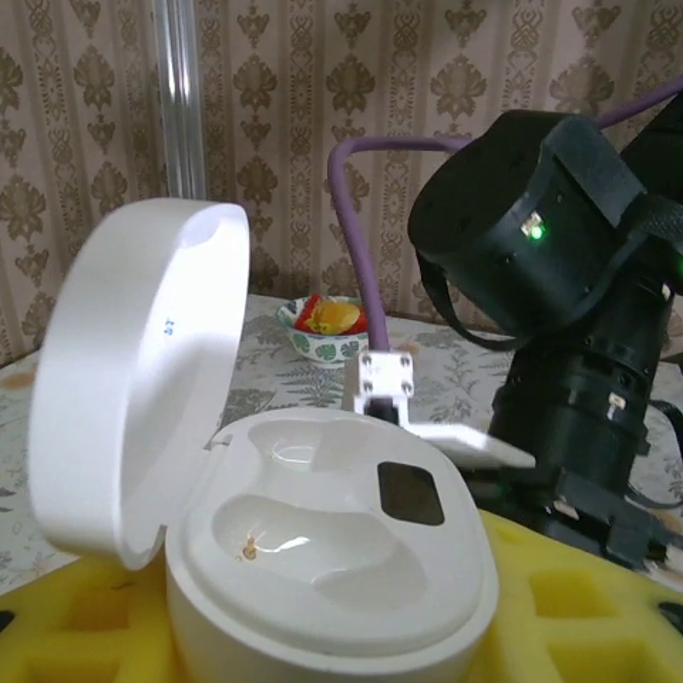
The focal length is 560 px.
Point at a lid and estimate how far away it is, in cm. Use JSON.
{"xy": [145, 323], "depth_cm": 4.6}
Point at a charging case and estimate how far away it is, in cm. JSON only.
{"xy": [329, 555], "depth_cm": 6.3}
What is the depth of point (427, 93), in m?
0.695
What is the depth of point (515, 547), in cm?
7.3
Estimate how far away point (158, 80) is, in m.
0.786
